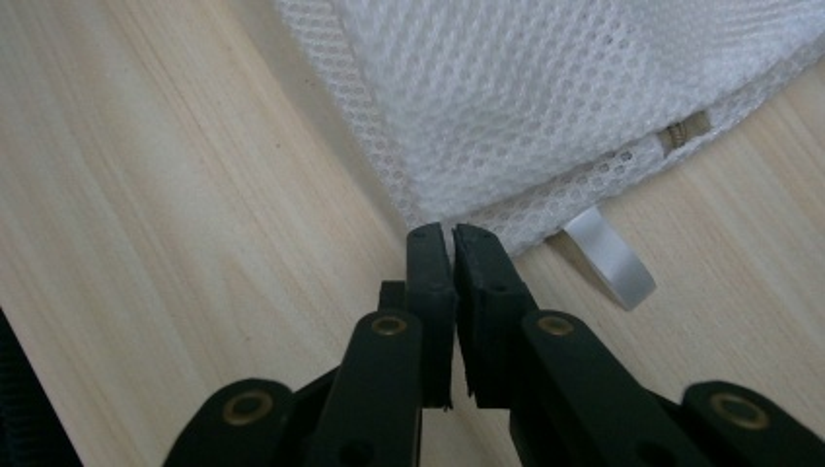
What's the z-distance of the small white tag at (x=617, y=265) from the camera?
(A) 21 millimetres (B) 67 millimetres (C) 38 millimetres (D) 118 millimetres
D
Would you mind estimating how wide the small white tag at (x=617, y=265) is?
11 millimetres
